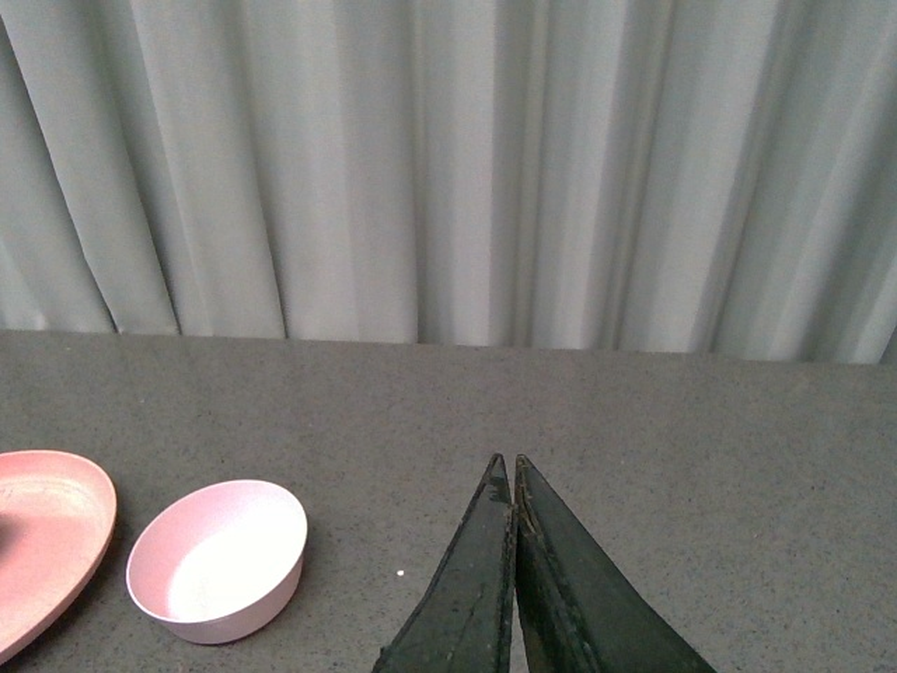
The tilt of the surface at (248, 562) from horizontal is 3°.
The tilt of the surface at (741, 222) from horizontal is 89°.
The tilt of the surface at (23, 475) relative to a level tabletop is 40°.
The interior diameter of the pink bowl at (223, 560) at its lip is 11.5 cm.
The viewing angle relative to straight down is 61°.
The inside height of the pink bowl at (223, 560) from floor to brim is 4.0 cm.
